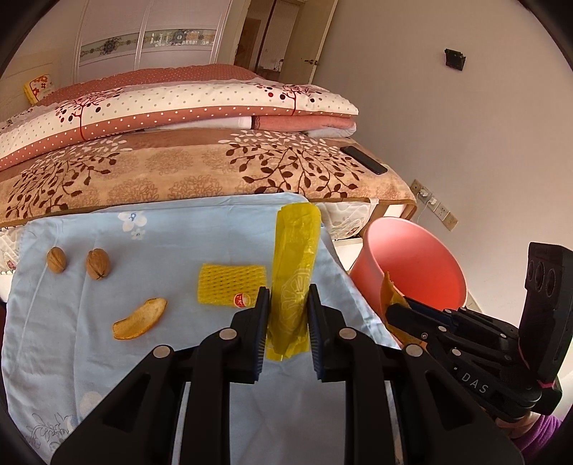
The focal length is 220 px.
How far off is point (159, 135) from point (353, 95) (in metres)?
1.86

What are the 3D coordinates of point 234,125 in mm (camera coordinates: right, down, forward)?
(-149, -309, 548)

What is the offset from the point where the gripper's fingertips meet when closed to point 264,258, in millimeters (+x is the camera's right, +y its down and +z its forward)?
(-30, -5, 159)

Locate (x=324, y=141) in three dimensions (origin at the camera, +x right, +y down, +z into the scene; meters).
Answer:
(0.119, -0.306, 0.661)

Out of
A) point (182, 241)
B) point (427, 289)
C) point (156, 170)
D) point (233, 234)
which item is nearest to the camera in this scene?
point (182, 241)

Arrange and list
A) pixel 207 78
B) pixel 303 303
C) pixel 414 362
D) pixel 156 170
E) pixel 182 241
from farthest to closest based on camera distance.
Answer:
pixel 207 78 → pixel 156 170 → pixel 182 241 → pixel 303 303 → pixel 414 362

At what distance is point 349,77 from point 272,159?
6.242 ft

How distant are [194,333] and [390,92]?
6.136 ft

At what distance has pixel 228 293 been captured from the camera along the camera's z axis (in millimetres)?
227

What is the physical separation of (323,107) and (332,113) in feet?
0.13

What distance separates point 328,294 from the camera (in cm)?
26.9

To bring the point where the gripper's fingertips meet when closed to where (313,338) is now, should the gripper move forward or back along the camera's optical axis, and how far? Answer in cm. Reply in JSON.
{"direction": "back", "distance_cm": 4.6}

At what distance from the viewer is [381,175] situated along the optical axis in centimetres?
58.1

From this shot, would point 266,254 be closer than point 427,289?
Yes

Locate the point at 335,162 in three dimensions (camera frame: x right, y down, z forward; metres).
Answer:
(0.128, -0.193, 0.552)

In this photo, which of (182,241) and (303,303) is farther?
(182,241)

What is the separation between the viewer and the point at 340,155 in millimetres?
595

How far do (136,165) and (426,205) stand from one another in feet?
4.93

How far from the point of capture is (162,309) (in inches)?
7.41

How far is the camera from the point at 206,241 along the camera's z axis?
0.28 m

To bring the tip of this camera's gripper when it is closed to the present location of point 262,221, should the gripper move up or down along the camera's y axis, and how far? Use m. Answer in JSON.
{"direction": "up", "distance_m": 0.056}

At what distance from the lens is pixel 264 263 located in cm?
28.5

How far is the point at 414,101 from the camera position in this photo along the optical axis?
1146 mm

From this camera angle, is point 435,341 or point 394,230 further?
point 394,230

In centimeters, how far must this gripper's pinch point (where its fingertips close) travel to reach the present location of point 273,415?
13.0

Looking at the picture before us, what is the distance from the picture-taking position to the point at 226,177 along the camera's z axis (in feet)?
1.31

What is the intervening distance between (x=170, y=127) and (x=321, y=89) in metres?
0.51
